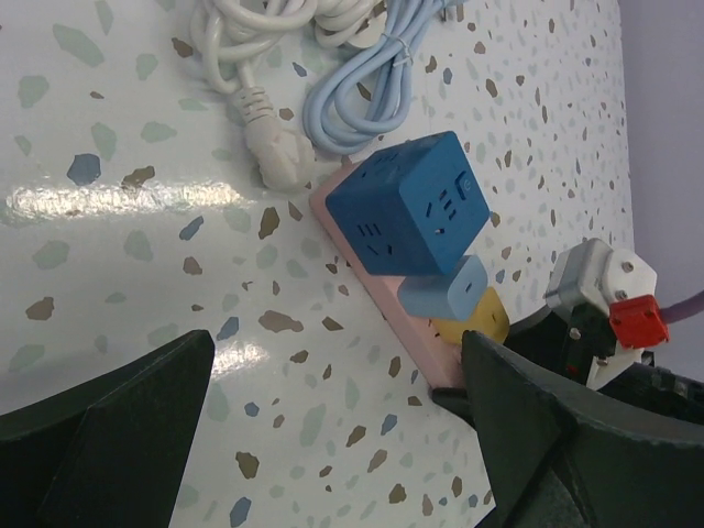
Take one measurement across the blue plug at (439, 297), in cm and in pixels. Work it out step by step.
Actual size: about 5.6 cm
Opposite edges: (406, 310), (487, 280)
Apparent size = sqrt((487 - 406)^2 + (310 - 280)^2) = 86 px
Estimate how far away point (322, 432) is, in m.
0.277
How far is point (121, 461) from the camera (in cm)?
9.0
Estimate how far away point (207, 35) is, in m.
0.200
